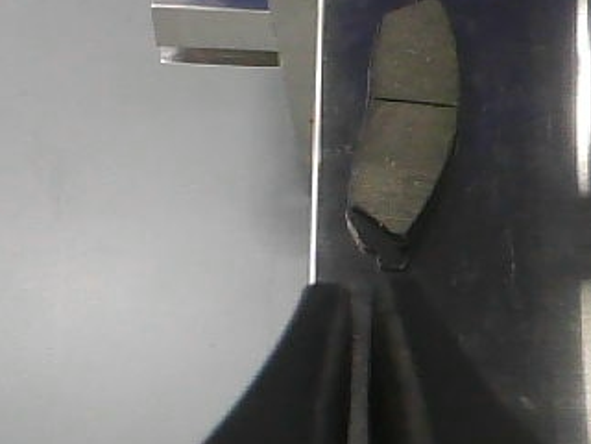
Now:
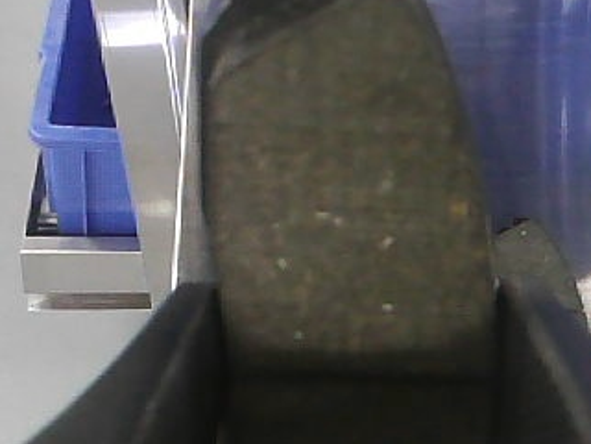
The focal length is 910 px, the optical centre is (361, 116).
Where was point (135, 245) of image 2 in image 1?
[264, 3]
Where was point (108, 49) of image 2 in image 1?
out of view
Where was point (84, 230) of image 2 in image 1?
out of view
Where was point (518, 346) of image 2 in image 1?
on the gripper
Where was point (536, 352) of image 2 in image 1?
on the gripper
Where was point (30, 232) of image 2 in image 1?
out of view
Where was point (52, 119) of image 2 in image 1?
out of view
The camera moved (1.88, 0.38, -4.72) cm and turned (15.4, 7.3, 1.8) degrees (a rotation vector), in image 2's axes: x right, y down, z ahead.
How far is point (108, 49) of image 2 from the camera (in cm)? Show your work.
Same point in image 1: out of view, so can't triangulate
Depth by eye ≈ 67.9 cm
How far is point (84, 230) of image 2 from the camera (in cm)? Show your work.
Same point in image 1: out of view, so can't triangulate
Depth by eye ≈ 93.1 cm
